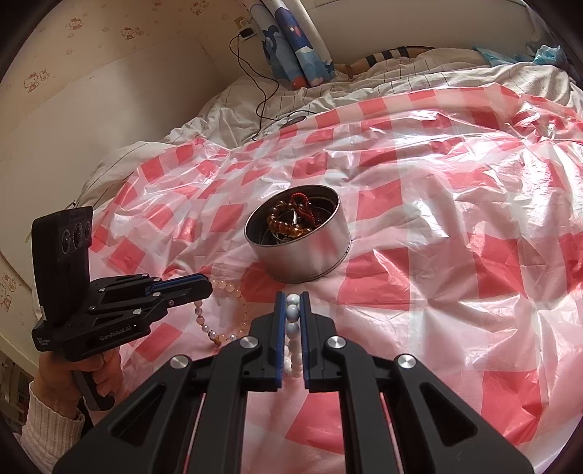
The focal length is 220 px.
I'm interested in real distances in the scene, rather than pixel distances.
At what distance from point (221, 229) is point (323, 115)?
36.6 cm

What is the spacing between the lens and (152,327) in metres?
0.240

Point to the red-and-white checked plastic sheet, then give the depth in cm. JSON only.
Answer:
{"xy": [455, 226], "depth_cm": 14.7}

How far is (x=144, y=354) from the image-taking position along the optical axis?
199mm

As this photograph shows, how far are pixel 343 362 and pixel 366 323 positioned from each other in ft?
0.293

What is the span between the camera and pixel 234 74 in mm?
908

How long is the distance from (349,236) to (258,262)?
0.103 meters

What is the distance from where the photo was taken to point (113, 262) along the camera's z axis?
30.3 centimetres

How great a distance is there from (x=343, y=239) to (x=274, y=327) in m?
0.132

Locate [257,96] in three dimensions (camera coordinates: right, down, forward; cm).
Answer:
(-13.2, -56.8, 71.2)

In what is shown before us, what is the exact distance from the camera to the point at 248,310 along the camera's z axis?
0.695 ft

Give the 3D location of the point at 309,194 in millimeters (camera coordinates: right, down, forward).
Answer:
(19, -56, 247)

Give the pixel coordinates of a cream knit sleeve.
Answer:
(46,427)

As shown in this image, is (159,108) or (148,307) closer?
(148,307)

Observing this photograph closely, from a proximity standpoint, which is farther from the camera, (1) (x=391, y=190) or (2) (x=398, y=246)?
(1) (x=391, y=190)

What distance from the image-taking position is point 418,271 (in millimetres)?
155

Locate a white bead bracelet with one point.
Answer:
[292,310]

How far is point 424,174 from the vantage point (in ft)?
0.675

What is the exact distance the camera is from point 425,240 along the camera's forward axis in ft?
0.533
